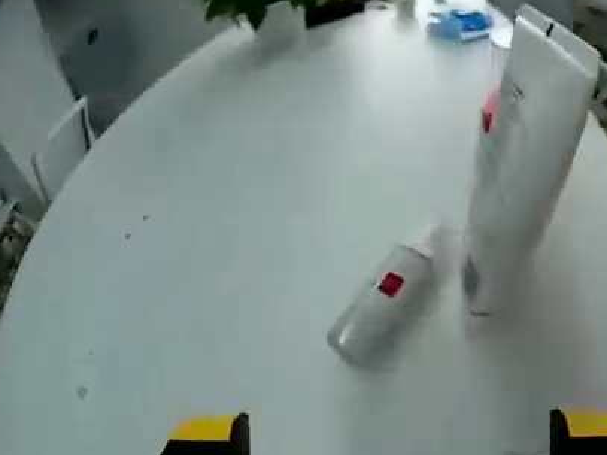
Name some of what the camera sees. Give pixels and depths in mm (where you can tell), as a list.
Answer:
- round white table (209, 242): 311 mm
- tall white tube (522, 169)
- white bottle (385, 305): 185 mm

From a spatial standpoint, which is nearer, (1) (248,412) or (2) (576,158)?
(1) (248,412)

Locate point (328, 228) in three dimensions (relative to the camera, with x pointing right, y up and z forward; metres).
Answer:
(0.022, -0.001, 0.272)

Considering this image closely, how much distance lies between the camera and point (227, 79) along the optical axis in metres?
0.65

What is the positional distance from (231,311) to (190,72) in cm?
88.3

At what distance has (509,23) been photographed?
1.977ft

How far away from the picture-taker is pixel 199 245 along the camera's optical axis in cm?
31.4

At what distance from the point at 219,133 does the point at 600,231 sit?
0.50 meters

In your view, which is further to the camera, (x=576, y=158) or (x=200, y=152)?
(x=200, y=152)

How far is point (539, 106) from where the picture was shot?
3.24 inches

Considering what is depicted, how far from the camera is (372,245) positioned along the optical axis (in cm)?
24.8

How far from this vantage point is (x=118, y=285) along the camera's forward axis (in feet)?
1.07

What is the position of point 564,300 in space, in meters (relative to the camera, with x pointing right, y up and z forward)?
(0.185, -0.047, 0.165)

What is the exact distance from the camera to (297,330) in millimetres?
221

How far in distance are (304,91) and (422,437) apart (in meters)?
0.48

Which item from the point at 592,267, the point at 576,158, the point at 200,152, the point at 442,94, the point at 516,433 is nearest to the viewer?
the point at 516,433

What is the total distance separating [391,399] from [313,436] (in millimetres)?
57

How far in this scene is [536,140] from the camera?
8.9 cm
